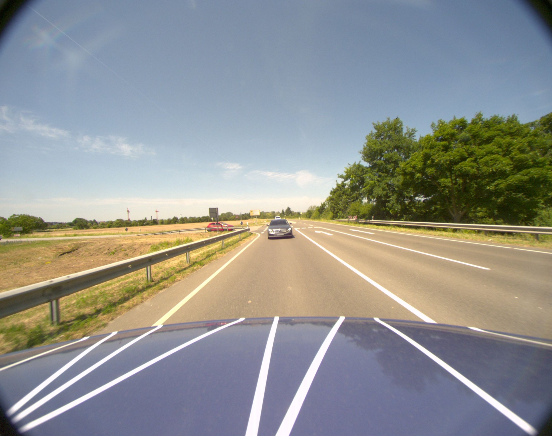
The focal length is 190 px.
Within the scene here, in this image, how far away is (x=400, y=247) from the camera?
935 cm

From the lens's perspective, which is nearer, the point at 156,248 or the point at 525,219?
the point at 525,219

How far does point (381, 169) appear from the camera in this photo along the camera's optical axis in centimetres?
2185

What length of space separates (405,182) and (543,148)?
7.19m

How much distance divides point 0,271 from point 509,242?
36.5 meters

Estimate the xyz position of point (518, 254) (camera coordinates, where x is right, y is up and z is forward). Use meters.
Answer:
(8.93, -1.26, 7.18)

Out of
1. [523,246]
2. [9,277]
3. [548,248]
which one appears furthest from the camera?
[9,277]

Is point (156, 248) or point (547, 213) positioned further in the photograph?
point (156, 248)

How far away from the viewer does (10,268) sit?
18141 millimetres

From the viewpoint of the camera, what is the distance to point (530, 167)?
11179 mm

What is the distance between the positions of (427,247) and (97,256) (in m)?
29.8

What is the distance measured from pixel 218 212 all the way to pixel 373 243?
20212 mm

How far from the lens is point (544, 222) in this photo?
462 inches

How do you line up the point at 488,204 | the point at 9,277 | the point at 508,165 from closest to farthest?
1. the point at 508,165
2. the point at 488,204
3. the point at 9,277

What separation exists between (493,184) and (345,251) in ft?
41.2

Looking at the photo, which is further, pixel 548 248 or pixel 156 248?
pixel 156 248

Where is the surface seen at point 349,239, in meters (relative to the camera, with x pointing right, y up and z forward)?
(4.75, -1.27, 12.67)

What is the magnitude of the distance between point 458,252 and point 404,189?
46.7ft

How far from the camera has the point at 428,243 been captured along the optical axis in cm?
1017

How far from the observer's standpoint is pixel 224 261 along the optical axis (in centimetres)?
795

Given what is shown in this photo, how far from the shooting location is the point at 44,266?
19.0m

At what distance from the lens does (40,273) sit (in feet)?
55.2

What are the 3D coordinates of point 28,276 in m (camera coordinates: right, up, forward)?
(-20.69, -4.68, 16.11)
